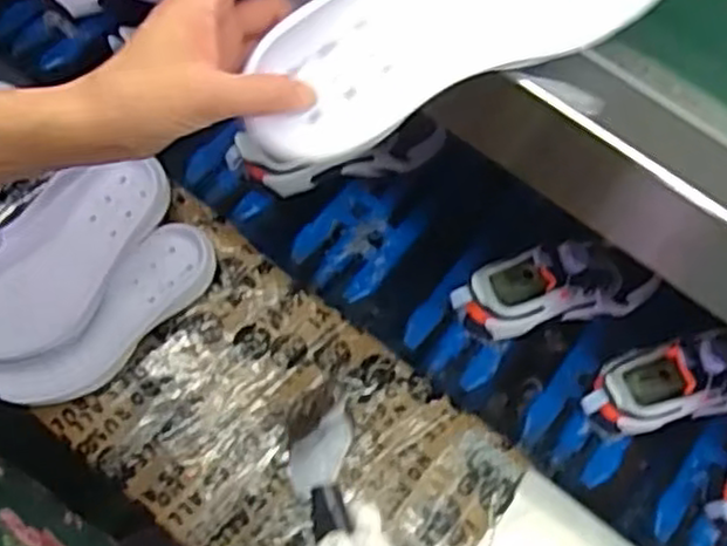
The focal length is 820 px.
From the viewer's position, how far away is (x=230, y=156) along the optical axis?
2.536 feet

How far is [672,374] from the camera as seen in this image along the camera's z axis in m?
0.701

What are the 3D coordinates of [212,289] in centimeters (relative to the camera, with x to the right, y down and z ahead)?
(-13.9, 1.6, 75.5)

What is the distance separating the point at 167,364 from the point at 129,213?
5.46 inches

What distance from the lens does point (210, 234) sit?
2.534 ft

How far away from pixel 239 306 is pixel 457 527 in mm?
273

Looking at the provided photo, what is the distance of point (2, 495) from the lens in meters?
0.512

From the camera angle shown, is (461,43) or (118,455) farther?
(118,455)

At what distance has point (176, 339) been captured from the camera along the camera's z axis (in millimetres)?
741

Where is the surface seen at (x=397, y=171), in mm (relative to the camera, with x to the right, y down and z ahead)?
(34, -103, 838)

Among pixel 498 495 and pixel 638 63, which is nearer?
pixel 638 63

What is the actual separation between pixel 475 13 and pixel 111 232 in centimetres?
43.9

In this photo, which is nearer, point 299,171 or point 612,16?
point 612,16

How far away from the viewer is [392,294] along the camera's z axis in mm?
1000

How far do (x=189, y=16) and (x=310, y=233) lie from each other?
0.441 meters

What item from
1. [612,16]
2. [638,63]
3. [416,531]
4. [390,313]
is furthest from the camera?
[390,313]

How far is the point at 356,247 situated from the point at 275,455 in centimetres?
22.2

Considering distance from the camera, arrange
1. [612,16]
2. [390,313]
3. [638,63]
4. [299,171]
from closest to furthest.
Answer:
1. [612,16]
2. [638,63]
3. [299,171]
4. [390,313]

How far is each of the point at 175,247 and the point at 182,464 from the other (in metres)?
0.193

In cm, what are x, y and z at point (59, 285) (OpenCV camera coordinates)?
(-26.4, 1.1, 71.3)

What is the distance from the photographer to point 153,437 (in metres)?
0.707

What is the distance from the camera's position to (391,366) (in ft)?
2.414

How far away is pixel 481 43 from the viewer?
1.287ft
